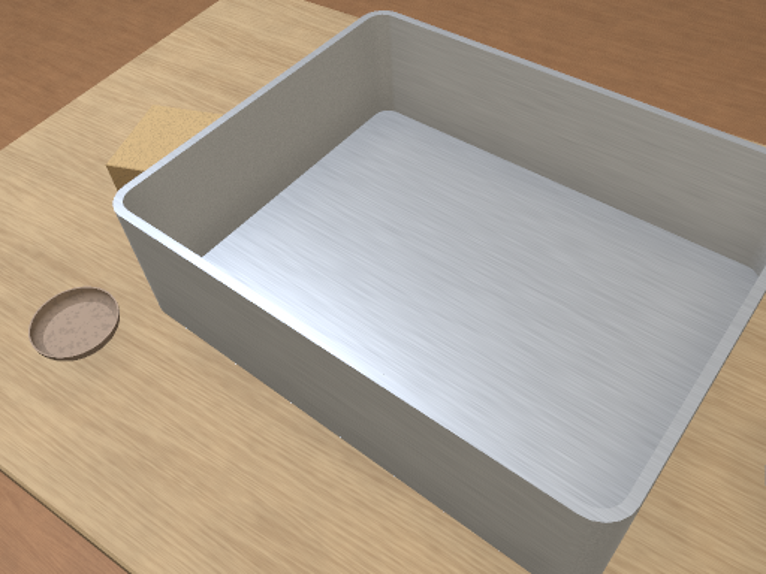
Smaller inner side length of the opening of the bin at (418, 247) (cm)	28.2 centimeters
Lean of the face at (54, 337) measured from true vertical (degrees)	90 deg
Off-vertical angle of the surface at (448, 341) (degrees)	90 deg
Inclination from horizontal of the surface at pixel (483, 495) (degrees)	90 deg
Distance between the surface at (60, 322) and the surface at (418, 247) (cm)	27.7 centimeters
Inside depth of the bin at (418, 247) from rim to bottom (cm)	9.8 centimeters
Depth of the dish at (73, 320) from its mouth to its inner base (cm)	1.1 centimeters
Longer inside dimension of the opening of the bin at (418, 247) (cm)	35.8 centimeters
